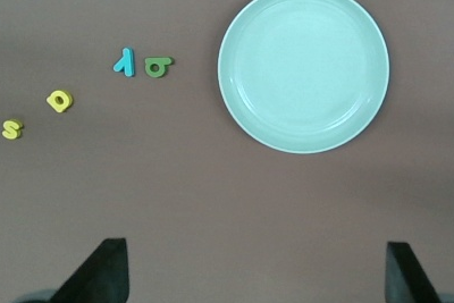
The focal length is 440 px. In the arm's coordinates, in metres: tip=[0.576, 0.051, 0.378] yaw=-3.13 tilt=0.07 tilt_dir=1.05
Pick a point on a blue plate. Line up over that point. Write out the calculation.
Blue plate: at (303, 55)
Going straight down, the gripper lands at: (289, 84)
Offset right in the image ≈ 0.016 m
Offset up in the image ≈ 0.036 m
Image right, in the arm's axes = (cos(yaw), sin(yaw)) = (cos(-3.13), sin(-3.13)) = (-1.000, -0.012)
Image up, in the arm's axes = (-sin(yaw), cos(yaw)) = (0.012, -1.000)
Move = offset right × image right + offset up × image up = 0.016 × (-1.000, -0.012) + 0.036 × (0.012, -1.000) = (-0.016, -0.036) m
Target = tip + move = (0.576, 0.051) + (-0.016, -0.036) = (0.560, 0.015) m
Length of the move = √((-0.016)² + (-0.036)²) = 0.039 m
Lined up before moving (within 0.02 m)? 0.039 ≥ 0.02, so no
